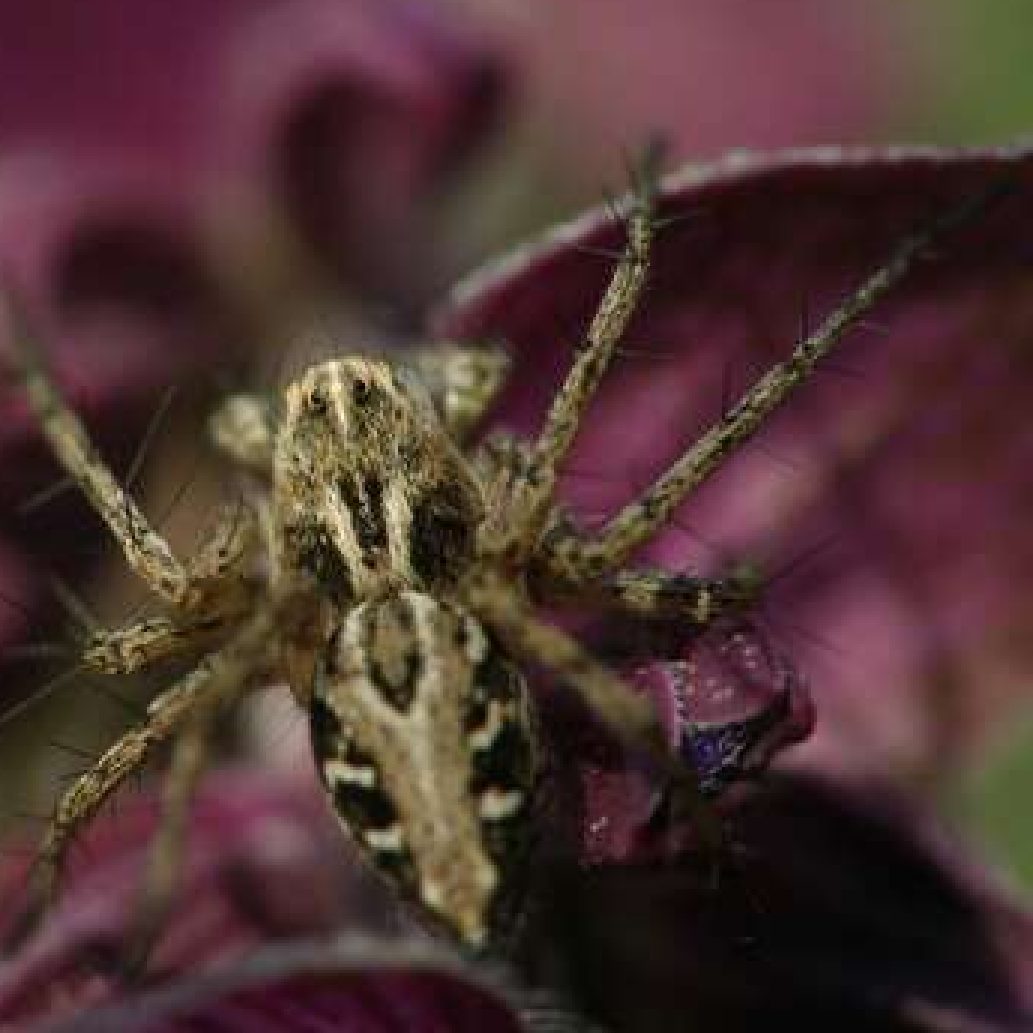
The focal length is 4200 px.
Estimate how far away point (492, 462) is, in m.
0.053
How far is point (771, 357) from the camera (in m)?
0.051
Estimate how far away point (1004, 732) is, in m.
0.057
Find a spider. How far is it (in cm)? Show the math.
Location: (408, 594)
Edges: (40, 845), (965, 217)
Size in the image = sqrt((965 - 40)^2 + (845 - 217)^2) = 1118 px
Real size: about 1.4 cm
Depth = focal length * real size / size in the image = 4200 * 1.4 / 1118 = 5.3 cm
